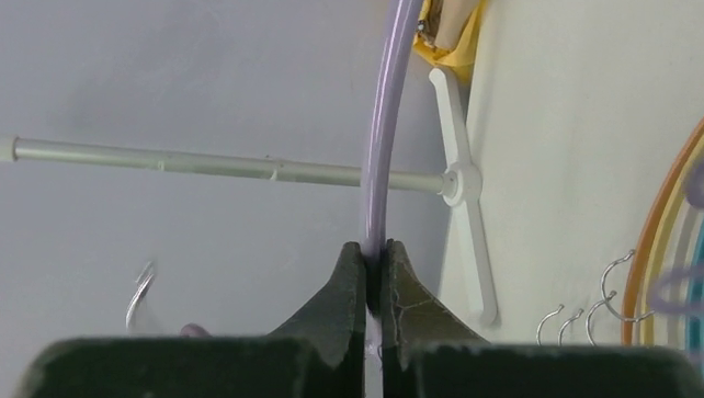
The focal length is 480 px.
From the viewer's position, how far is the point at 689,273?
317mm

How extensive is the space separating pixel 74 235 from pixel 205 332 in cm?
20.9

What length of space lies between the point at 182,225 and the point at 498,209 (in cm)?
40.4

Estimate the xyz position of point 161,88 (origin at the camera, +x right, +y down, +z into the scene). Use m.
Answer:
(-0.233, -0.136, 0.595)

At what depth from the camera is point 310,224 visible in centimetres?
68.6

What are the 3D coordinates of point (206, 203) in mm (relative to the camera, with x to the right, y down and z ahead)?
(-191, 6, 637)

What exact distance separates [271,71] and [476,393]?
0.634 metres

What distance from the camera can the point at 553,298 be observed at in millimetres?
463

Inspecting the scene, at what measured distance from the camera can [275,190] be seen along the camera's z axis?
0.661m

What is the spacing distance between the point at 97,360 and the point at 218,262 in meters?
0.647

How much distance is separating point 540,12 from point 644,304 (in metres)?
0.324

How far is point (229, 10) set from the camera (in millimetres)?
600

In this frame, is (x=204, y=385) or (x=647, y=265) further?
(x=647, y=265)

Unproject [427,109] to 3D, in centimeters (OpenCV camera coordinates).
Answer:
(11.3, -13.5, 70.4)

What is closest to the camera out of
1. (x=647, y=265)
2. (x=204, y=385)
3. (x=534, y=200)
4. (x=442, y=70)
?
(x=204, y=385)

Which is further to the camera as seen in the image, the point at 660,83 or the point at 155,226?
the point at 155,226

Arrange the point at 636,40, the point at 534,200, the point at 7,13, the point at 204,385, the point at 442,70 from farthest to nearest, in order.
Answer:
the point at 442,70, the point at 7,13, the point at 534,200, the point at 636,40, the point at 204,385

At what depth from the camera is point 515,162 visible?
53.3 cm

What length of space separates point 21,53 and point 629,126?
633 mm

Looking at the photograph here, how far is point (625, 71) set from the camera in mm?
397

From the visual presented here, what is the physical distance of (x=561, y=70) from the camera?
1.543 ft

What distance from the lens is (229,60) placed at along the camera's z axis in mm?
611
